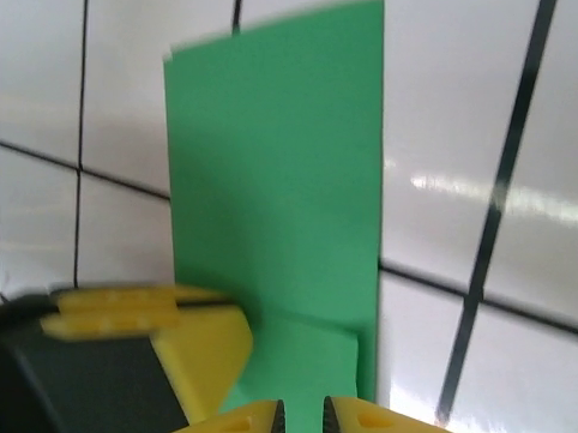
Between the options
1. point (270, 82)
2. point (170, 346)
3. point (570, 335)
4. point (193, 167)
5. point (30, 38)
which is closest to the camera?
point (570, 335)

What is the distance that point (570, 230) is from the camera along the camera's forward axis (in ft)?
0.359

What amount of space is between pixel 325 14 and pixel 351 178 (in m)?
0.050

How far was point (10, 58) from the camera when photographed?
28.0 cm

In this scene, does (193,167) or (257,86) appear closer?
(257,86)

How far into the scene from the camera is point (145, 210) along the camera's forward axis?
210mm

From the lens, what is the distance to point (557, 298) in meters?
0.112

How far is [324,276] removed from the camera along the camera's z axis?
6.02 inches

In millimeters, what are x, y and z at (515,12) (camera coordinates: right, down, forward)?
(54, -49, 115)

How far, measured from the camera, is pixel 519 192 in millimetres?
116

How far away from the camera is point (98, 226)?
23.4cm

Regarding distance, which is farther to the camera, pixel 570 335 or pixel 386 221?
pixel 386 221

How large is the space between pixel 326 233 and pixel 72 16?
0.176 m

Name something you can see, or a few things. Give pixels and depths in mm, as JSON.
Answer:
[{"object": "paper", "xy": [283, 196], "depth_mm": 161}]

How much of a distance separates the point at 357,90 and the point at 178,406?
10.6 centimetres

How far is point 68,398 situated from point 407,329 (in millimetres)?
96

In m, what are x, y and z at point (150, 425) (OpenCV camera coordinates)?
(-0.040, 0.060, 0.131)

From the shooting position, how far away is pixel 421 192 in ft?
0.432
